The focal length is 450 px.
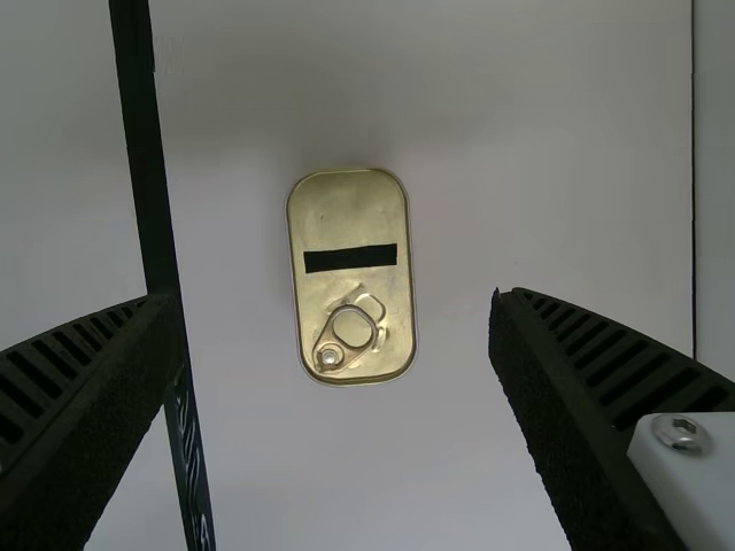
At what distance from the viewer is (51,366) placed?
8.1 cm

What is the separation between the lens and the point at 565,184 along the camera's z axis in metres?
0.261

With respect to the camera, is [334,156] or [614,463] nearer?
[614,463]

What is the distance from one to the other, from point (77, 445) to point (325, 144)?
206 millimetres

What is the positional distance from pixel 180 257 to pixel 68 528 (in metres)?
0.197

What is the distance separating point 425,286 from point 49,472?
21.4 centimetres

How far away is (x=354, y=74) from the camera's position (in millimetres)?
246

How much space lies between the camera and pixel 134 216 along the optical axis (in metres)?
0.245

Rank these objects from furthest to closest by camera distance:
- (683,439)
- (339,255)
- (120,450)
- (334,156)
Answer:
(334,156)
(339,255)
(120,450)
(683,439)

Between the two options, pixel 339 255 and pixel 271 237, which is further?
pixel 271 237

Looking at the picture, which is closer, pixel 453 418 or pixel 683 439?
pixel 683 439

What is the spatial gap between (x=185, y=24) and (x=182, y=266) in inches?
5.10

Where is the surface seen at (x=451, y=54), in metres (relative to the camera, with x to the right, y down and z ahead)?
(0.046, -0.122, 0.249)

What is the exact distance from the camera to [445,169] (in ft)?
0.836

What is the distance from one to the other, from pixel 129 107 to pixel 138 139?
0.68 inches

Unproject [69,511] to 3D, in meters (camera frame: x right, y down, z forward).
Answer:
(-0.045, 0.036, 0.068)

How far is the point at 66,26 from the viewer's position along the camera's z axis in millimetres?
233

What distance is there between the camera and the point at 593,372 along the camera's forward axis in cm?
8.0

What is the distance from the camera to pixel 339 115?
248 millimetres

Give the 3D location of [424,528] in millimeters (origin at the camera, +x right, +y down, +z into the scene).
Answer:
(35, 156, 275)

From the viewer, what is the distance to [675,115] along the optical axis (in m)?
0.261

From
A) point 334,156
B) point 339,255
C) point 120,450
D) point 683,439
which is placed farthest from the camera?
point 334,156

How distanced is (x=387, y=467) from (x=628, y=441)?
0.226 metres
